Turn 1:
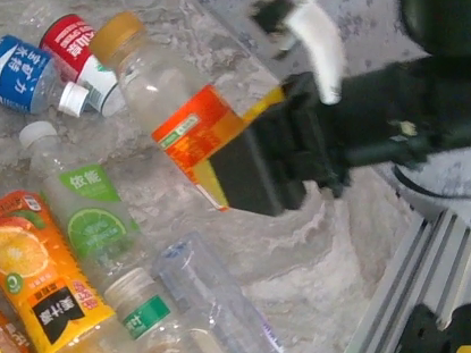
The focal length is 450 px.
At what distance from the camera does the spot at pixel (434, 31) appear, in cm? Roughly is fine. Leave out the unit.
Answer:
21
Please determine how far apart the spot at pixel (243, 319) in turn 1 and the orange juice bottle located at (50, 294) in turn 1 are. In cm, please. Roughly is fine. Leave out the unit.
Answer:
16
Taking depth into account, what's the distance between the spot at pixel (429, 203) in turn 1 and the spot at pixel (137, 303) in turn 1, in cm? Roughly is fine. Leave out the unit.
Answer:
55
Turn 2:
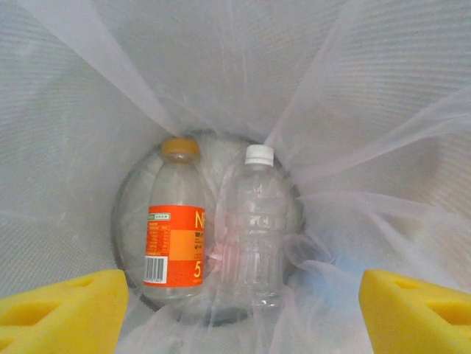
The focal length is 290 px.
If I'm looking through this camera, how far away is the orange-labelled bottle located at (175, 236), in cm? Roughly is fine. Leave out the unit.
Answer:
27
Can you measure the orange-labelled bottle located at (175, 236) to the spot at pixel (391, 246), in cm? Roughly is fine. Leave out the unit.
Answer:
18
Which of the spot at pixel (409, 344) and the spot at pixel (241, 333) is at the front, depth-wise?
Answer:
spot at pixel (409, 344)
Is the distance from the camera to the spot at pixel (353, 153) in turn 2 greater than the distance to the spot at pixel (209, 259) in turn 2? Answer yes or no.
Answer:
no
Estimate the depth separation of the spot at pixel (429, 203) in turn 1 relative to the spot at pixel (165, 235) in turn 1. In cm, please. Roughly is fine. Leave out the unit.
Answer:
28
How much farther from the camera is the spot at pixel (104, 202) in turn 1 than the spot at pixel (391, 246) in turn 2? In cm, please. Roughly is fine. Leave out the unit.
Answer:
20
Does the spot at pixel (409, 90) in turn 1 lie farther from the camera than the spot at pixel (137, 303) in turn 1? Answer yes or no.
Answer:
no
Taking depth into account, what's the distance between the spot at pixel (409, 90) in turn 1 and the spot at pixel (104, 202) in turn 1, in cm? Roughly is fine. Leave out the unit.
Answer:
25
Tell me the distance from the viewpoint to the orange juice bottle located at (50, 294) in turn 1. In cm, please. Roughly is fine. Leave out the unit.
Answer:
31
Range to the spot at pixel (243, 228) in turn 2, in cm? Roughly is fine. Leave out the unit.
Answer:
33
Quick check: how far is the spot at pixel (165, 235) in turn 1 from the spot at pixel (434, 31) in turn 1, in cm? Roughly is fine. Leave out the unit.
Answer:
31
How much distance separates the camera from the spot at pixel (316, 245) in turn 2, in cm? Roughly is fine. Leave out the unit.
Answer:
28
